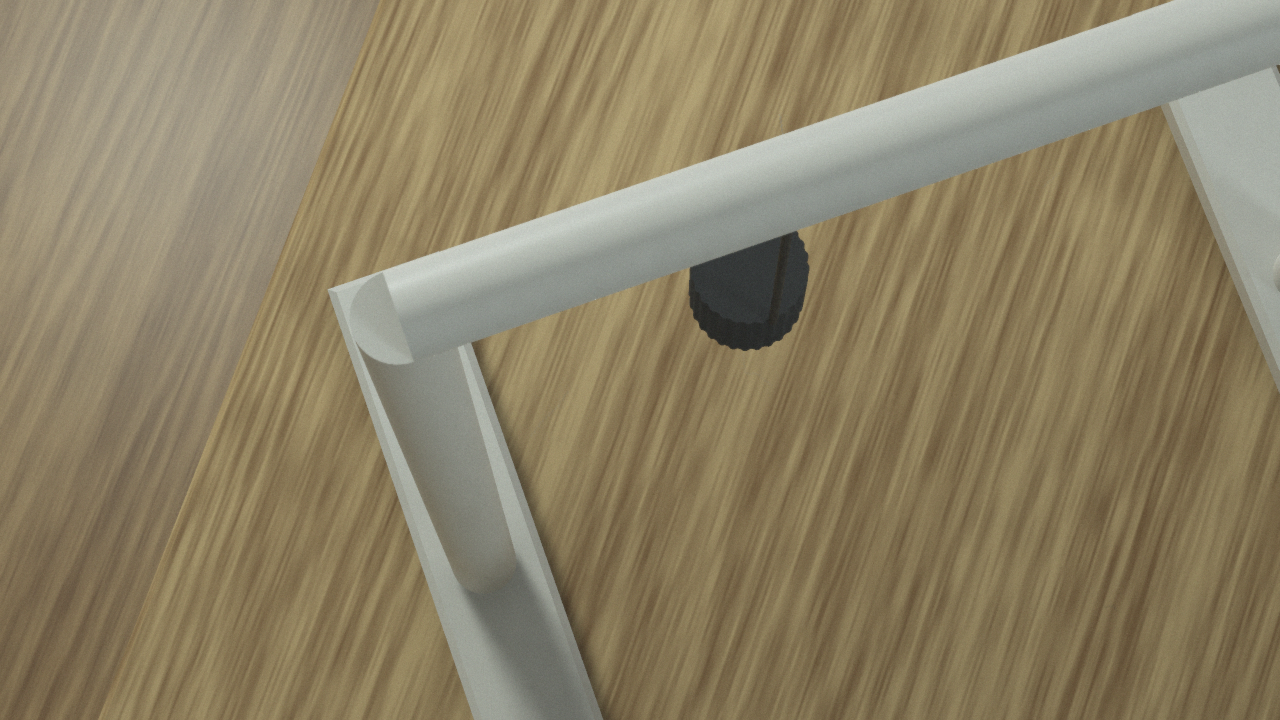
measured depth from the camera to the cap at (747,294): 0.59 m
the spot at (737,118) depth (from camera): 0.77 m
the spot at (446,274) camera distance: 0.48 m
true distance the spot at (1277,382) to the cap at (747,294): 0.22 m
